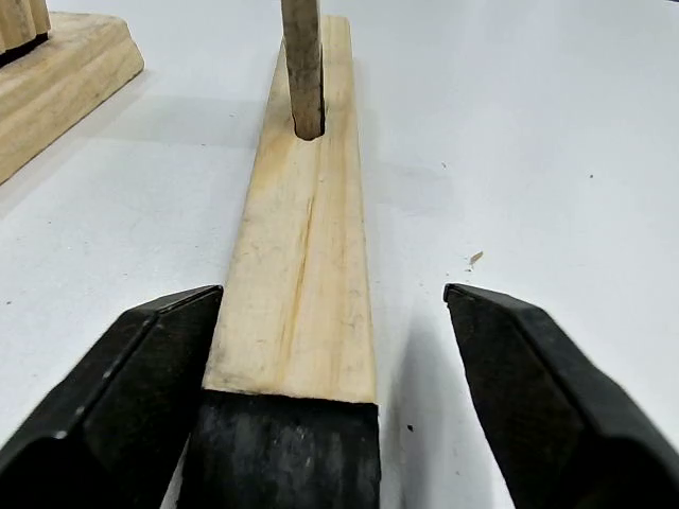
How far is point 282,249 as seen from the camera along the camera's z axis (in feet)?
0.285

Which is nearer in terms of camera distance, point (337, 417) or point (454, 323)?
point (337, 417)

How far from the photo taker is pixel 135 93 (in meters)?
0.162

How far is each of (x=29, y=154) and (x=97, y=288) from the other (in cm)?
7.8

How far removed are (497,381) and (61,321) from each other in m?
0.115

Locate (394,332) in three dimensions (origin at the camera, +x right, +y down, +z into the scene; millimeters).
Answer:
(17, 17, 95)

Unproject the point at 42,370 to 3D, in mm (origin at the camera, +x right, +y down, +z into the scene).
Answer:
(-76, 25, 83)

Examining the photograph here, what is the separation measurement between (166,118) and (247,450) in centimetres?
15.3

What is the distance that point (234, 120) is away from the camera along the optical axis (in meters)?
0.152

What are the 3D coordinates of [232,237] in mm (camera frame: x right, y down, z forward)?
(-36, -13, 112)

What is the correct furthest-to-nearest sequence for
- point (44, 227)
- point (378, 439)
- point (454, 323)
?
1. point (44, 227)
2. point (454, 323)
3. point (378, 439)

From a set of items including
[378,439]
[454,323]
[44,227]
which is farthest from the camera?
[44,227]

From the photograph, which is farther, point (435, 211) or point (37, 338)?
point (435, 211)

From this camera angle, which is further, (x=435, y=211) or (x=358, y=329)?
(x=435, y=211)

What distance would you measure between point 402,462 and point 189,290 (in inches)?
2.88

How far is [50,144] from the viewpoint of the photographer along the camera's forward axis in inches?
5.35

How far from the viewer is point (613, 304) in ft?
0.340

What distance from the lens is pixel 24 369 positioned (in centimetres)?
8.3

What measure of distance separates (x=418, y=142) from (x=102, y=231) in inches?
5.24

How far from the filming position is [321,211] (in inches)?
3.74

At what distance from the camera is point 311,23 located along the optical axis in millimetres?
92

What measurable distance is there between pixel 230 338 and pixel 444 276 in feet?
0.232

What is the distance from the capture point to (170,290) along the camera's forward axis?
9.9 cm
